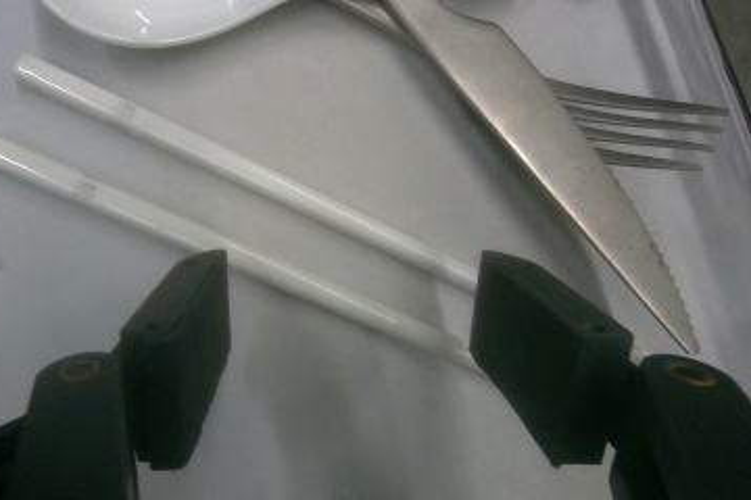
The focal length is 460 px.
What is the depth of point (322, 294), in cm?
12.1
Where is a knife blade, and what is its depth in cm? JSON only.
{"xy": [545, 134], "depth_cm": 11.7}
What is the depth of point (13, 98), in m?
0.124
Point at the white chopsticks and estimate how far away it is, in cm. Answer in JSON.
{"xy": [182, 236], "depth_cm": 12.1}
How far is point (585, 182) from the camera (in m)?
0.114
